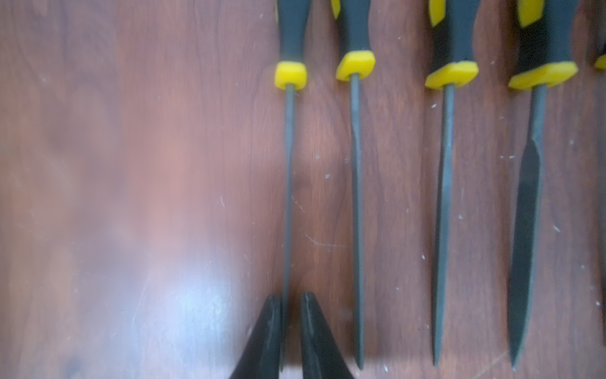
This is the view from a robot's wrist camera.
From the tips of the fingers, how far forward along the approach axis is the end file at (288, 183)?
2.2cm
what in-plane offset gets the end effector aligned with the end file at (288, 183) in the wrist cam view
left by 0.3cm, then up by 4.7cm
